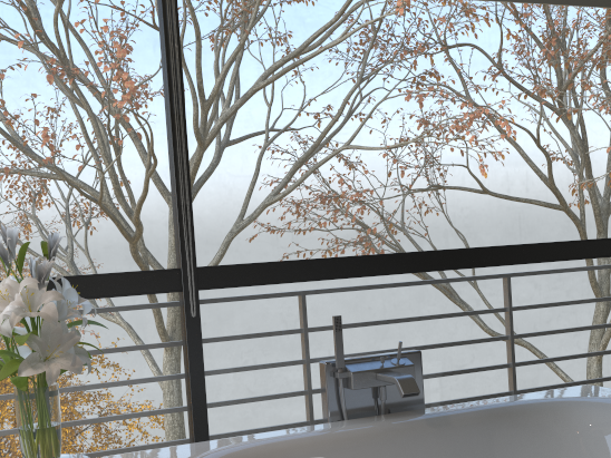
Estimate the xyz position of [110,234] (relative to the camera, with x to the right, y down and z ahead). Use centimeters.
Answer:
(-105, 3, 544)

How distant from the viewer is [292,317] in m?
5.54

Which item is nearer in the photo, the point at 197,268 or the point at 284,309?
the point at 197,268

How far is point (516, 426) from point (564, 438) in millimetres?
180

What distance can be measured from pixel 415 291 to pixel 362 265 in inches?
66.1

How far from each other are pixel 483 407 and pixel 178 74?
68.3 inches

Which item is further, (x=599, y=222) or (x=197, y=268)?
(x=599, y=222)

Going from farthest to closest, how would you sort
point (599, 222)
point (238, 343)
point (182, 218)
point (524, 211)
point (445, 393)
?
point (599, 222) > point (524, 211) > point (445, 393) > point (238, 343) > point (182, 218)

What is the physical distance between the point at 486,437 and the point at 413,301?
7.71 feet

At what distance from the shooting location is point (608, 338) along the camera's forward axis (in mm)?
19038

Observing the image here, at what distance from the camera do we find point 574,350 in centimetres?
639

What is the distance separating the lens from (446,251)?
438cm

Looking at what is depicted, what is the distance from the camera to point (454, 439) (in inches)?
136

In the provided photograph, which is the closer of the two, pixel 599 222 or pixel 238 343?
pixel 238 343

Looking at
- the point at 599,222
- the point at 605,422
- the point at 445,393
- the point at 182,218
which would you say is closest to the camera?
the point at 605,422

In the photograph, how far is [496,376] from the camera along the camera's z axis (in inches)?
237

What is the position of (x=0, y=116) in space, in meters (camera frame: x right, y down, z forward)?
(-5.27, -1.93, 17.71)

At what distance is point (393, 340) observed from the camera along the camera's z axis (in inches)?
225

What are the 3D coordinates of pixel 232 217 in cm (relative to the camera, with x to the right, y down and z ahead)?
(-41, -6, 558)

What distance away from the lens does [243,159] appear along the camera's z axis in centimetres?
561

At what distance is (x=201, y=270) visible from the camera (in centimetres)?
395

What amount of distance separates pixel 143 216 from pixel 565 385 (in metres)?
4.13

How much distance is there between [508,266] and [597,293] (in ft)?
44.6
